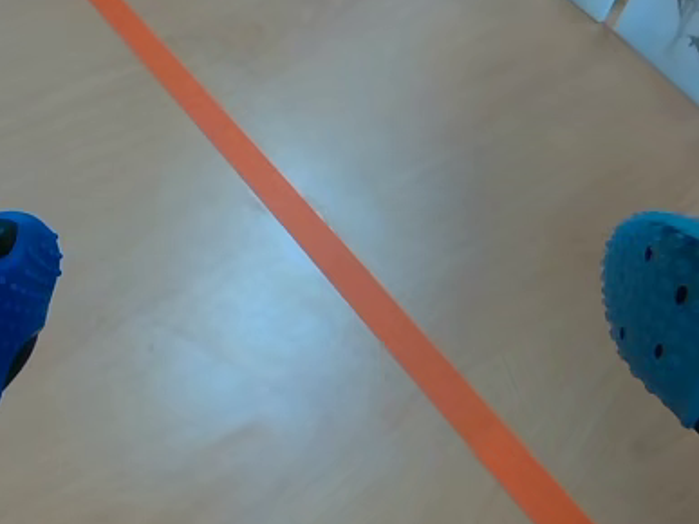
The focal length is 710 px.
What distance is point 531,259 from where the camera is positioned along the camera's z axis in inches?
14.49

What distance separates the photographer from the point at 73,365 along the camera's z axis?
1.028ft

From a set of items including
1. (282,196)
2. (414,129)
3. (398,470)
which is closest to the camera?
(398,470)

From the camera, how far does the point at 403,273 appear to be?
35.6 cm

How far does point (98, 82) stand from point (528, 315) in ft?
0.885

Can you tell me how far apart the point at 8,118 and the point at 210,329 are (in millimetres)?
177

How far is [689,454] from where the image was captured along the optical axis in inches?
12.81

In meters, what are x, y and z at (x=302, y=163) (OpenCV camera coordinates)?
(-0.026, -0.054, 0.385)

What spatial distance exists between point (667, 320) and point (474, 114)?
12.90 inches

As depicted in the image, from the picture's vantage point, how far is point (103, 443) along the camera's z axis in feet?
0.977

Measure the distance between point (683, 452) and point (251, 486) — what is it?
0.608 ft

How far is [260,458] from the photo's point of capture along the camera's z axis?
0.997 ft

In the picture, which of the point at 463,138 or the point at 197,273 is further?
the point at 463,138

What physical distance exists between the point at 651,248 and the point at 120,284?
10.99 inches

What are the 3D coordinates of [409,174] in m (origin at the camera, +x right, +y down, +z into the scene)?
(0.031, -0.048, 0.388)

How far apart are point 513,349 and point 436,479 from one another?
7.3cm

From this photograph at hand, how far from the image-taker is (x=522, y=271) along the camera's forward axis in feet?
1.193

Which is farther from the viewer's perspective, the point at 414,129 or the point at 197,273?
the point at 414,129

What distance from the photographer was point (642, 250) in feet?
0.340

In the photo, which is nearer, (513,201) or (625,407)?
(625,407)

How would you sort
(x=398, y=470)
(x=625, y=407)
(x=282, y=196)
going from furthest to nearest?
(x=282, y=196), (x=625, y=407), (x=398, y=470)

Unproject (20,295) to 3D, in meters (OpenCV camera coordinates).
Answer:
(-0.045, 0.005, 0.094)

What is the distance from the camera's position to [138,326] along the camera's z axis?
327mm
